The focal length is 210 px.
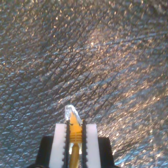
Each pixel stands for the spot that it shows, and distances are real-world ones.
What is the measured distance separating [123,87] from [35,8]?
137 mm

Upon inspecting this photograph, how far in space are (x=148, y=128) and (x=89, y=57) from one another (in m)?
0.116

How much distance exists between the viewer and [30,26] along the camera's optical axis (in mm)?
246

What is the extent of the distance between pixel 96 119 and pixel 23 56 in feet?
0.387

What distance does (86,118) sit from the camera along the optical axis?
268mm

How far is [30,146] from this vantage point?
274mm

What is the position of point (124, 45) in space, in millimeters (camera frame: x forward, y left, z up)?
(251, -47, 45)

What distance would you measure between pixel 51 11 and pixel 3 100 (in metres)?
0.121

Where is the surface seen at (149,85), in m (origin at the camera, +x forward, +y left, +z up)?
(0.260, -0.079, -0.002)

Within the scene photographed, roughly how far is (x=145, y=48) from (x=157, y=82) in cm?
4.3

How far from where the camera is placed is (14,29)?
0.246 m

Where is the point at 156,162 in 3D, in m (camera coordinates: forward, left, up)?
(0.280, -0.094, -0.101)

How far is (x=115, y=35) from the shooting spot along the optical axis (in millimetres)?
249

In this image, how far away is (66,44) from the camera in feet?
0.820

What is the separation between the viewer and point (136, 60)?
254mm

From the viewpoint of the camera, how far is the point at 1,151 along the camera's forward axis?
275mm

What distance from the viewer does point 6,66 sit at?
0.254 m

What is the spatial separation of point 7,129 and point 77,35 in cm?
14.7
